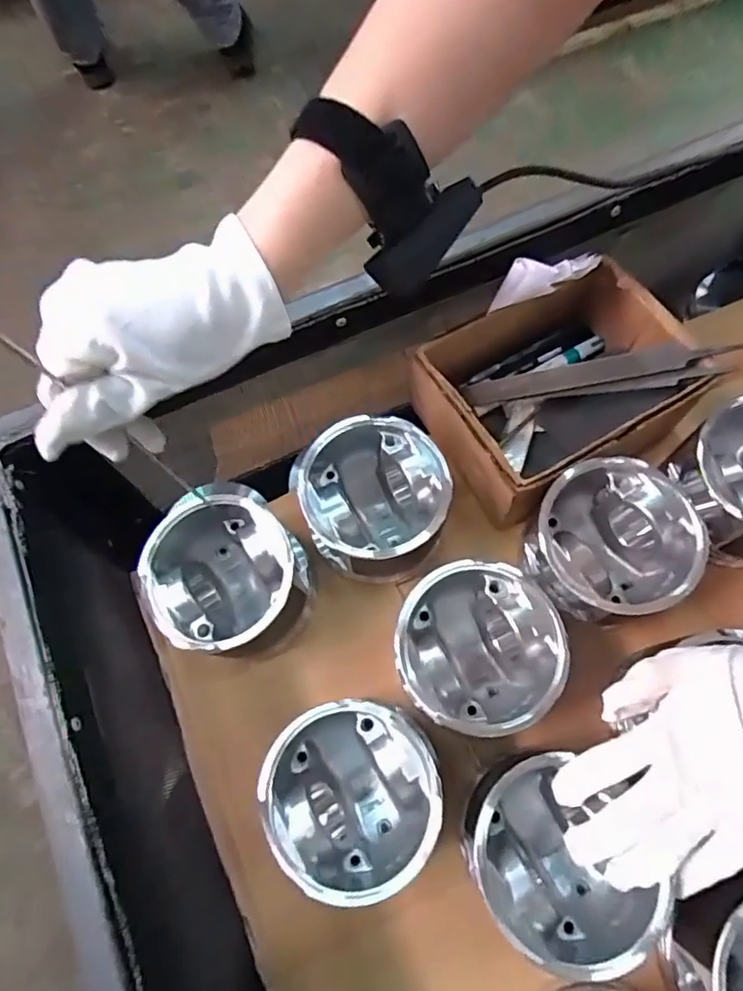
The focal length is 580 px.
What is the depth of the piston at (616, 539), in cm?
44.0
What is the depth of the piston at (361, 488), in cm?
46.8
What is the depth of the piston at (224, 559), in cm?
45.2
